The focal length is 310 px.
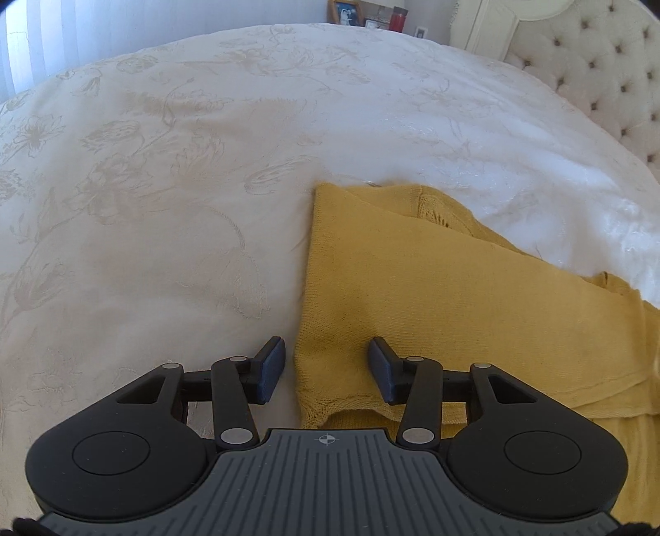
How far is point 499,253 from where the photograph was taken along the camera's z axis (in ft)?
0.65

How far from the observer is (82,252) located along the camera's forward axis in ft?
0.47

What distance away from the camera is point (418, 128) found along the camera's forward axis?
0.29 metres

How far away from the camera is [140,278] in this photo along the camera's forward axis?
0.472 ft

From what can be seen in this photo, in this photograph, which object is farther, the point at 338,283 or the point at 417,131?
the point at 417,131

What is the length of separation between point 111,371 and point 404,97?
409 mm

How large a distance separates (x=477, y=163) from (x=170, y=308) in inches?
11.76

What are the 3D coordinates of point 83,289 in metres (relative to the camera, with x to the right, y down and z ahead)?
(-0.136, 0.008, 0.132)

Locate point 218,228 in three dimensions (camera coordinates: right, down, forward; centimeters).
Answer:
(-6.4, -2.7, 17.1)

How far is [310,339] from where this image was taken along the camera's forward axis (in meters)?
0.14

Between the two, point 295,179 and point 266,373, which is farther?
point 295,179

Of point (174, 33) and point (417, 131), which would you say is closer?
point (417, 131)

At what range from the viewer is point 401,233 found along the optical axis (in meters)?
0.18

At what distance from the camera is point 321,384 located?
0.426 ft

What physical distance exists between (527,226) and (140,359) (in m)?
0.31

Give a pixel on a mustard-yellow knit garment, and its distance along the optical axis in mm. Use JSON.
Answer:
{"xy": [433, 289], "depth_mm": 166}

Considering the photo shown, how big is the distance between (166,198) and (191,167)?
33 mm

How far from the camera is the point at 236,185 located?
19.2 cm

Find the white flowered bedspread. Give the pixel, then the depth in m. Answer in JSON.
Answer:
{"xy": [165, 186], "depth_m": 0.182}
